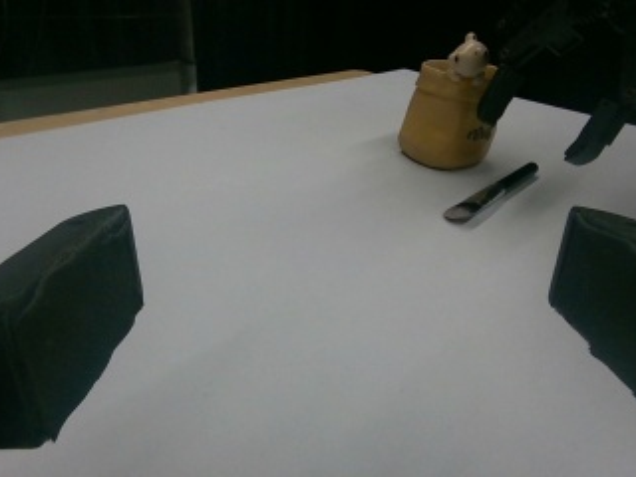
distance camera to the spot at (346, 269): 0.246 meters
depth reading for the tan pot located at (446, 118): 0.354 meters
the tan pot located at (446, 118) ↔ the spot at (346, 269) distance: 0.182 meters
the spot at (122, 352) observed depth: 0.182 meters
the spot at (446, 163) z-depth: 0.371 meters
